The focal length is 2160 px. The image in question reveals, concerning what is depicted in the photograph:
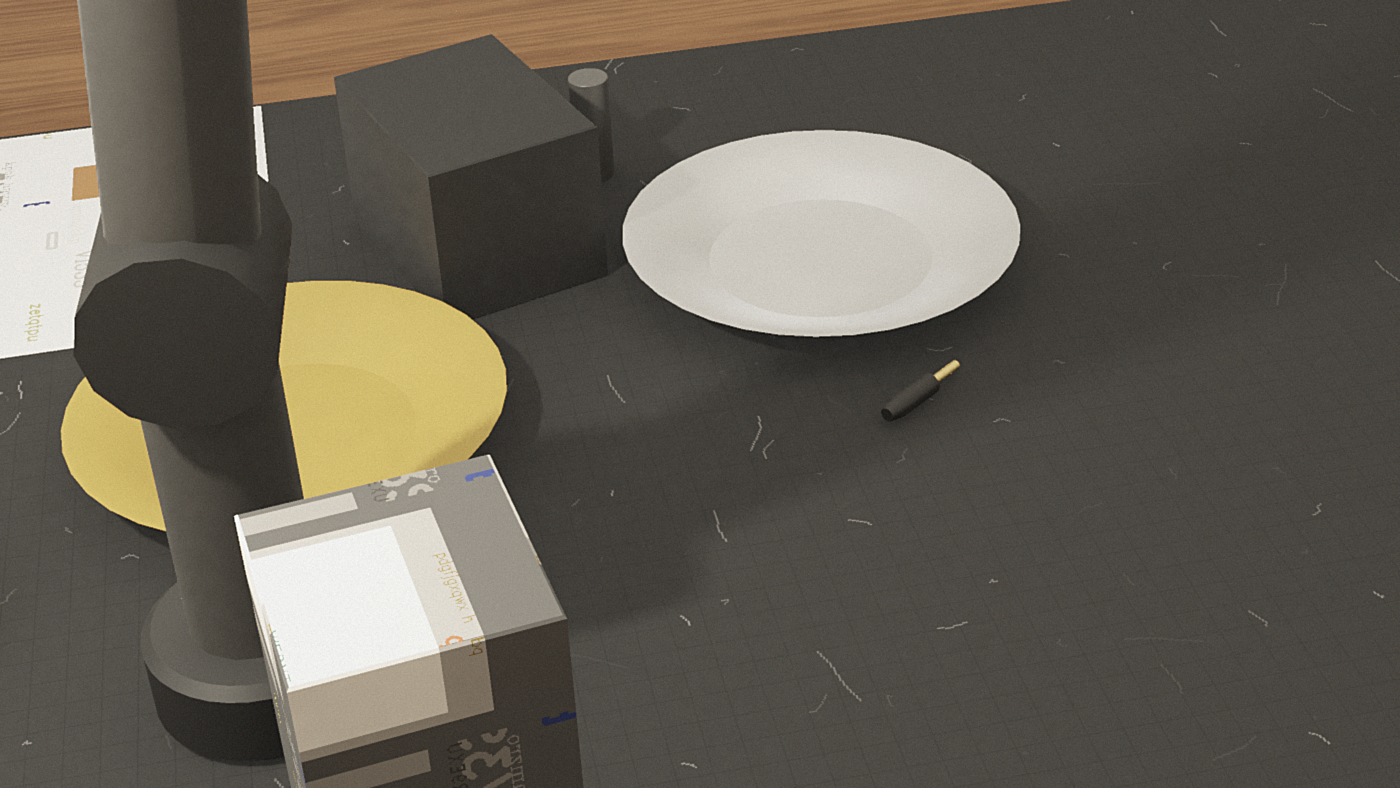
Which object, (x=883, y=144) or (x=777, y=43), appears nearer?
(x=883, y=144)

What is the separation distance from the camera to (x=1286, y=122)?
108.7 centimetres

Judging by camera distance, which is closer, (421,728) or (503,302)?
(421,728)

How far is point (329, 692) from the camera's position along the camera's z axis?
519 millimetres

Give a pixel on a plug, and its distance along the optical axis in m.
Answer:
(916, 393), 0.894 m

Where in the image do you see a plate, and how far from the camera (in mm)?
(821, 233), 1009 mm

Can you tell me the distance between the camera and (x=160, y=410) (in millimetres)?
663

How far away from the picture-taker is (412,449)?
0.88 metres

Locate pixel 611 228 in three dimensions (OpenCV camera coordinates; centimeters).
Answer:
(-4.2, -7.9, 102.8)

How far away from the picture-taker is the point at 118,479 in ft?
2.81

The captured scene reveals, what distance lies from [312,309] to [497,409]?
125 millimetres

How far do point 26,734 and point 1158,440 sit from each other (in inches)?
17.68

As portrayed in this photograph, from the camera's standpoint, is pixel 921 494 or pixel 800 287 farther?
pixel 800 287

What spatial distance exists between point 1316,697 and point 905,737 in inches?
5.68

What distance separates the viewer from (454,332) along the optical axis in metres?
0.93

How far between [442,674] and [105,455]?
38.6 cm

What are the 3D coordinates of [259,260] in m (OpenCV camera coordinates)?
(-0.134, -0.041, 0.658)

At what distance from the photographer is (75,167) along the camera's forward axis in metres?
1.10

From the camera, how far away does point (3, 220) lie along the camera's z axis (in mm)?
1055
